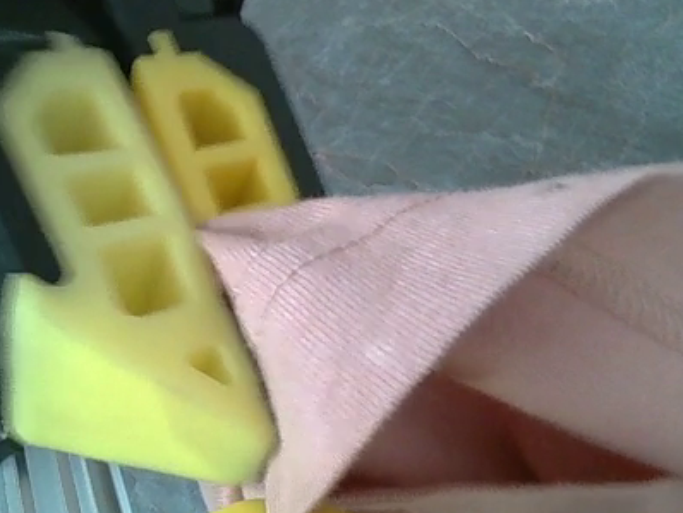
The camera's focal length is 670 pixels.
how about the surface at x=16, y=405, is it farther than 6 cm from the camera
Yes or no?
Yes.
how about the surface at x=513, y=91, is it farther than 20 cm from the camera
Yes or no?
Yes.
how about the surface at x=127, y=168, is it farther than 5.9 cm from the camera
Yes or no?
Yes.
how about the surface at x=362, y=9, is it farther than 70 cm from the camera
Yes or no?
No.
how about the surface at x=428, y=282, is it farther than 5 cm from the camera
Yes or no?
Yes.
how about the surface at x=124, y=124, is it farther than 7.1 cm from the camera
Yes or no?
Yes.
